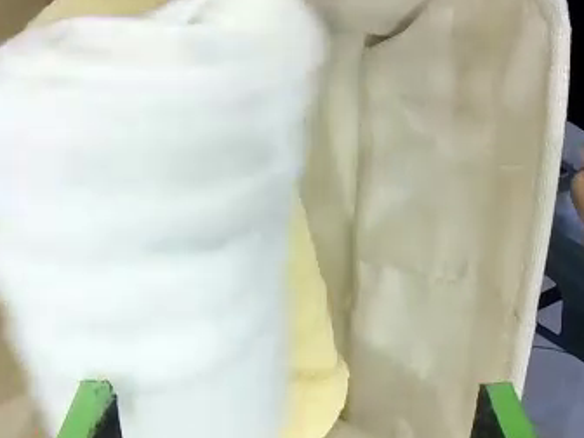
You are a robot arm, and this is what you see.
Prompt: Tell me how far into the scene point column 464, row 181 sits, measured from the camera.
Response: ~0.278 m

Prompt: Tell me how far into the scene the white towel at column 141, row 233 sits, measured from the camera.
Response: ~0.148 m

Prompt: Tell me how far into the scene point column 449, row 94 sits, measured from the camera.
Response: ~0.272 m

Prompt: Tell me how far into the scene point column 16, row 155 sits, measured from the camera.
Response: ~0.140 m

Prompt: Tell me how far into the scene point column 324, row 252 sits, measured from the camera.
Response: ~0.331 m

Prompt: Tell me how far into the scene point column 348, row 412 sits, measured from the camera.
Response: ~0.365 m

